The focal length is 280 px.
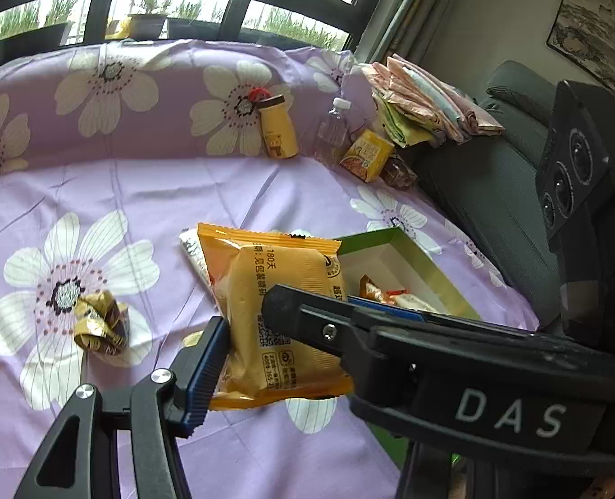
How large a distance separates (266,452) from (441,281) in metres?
0.316

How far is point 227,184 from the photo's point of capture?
0.451 meters

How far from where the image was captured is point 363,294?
0.346 m

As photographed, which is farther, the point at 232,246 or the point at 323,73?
the point at 323,73

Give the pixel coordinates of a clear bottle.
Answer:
(334, 132)

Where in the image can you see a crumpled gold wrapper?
(100, 323)

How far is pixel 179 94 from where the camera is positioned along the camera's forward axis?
1.466 ft

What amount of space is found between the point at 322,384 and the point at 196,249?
0.259 metres

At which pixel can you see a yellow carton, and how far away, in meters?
(367, 154), 0.643 meters

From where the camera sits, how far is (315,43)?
3.915ft

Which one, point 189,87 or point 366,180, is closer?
point 189,87

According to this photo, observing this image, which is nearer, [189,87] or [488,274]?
[189,87]

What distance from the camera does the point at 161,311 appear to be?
0.858ft

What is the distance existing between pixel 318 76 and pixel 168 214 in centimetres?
51.9

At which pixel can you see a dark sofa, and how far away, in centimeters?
(498, 174), 69.6 centimeters

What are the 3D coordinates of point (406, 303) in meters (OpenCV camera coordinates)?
(0.133, 0.072, 0.348)

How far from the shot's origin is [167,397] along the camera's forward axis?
0.220 feet

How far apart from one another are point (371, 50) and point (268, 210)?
1256 mm

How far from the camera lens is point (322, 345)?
0.085 meters

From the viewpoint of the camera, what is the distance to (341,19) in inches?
41.48

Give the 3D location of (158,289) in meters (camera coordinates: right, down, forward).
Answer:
(-0.168, 0.046, 0.278)

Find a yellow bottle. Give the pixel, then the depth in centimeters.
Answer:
[277,127], 55.4 centimeters
